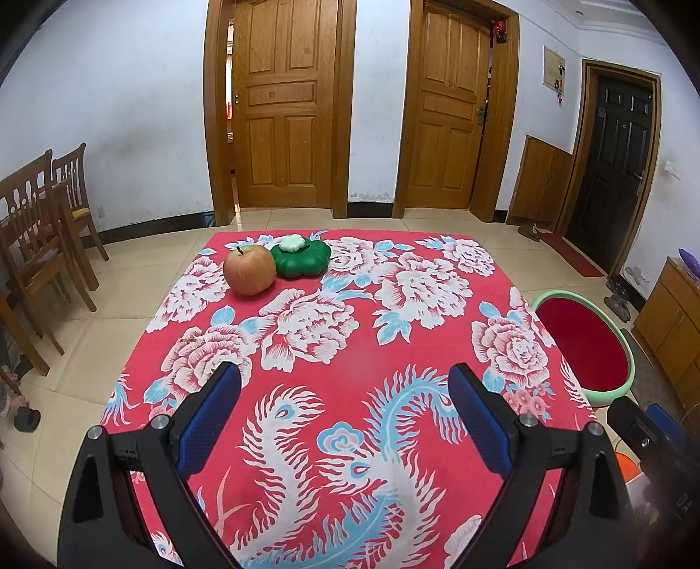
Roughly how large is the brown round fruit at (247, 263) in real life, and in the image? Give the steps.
Physical size ≈ 6.6 cm
Endpoints: (245, 245), (253, 295)
Size in the image = √((253 - 245)² + (295 - 245)²) = 51 px
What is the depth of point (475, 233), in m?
1.921
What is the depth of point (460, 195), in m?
2.241
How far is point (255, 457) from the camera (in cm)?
18.0
